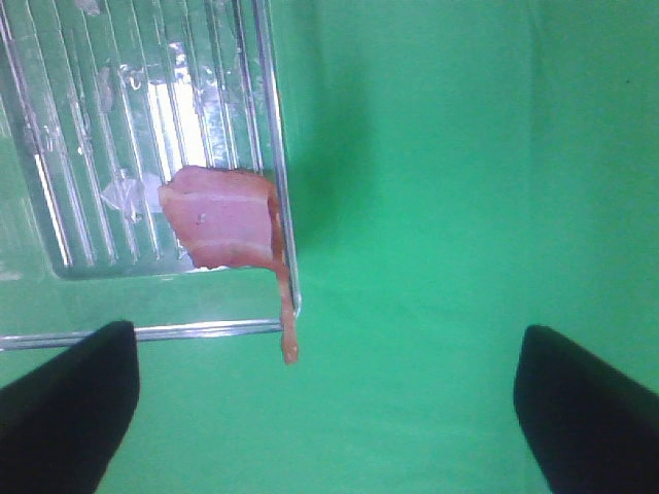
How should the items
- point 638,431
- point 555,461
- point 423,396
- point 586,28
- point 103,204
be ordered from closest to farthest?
point 638,431
point 555,461
point 586,28
point 103,204
point 423,396

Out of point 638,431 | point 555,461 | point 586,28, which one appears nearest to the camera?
point 638,431

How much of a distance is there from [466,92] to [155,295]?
0.604ft

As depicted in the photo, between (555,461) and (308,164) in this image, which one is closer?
(555,461)

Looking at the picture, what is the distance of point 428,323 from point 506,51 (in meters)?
0.14

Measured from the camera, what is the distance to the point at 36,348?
28.0 cm

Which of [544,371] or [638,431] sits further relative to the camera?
[544,371]

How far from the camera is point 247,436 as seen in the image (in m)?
0.30

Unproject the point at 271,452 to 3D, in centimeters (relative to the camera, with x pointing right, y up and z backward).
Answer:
(-3.4, -13.1, -30.3)

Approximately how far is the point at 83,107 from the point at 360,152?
0.13 metres

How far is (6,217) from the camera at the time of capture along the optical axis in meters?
0.25

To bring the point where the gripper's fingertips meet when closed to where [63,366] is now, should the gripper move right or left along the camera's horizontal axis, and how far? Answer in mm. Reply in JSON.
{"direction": "left", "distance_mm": 47}

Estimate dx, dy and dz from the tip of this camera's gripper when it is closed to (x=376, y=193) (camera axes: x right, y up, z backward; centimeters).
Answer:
(2.3, 4.9, -13.1)

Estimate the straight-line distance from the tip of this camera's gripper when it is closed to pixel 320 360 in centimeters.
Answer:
16.7

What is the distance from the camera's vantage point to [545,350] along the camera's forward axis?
0.358ft

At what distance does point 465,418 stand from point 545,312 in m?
0.08

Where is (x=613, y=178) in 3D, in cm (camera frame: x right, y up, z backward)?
(13.5, 2.4, -24.9)

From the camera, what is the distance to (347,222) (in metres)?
0.26

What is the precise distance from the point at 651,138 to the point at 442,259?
11.1cm

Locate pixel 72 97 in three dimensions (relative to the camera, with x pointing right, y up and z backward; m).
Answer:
(-0.117, 0.060, -0.236)

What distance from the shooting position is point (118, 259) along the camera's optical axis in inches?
10.24

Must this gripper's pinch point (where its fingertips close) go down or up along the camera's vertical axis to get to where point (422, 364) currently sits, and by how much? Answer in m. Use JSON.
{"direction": "down", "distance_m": 0.043}

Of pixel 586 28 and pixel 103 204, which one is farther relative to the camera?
pixel 103 204

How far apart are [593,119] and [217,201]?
17.8cm

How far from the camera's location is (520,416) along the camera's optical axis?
0.12m

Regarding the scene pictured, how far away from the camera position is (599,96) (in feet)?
0.77

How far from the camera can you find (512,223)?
0.840 feet
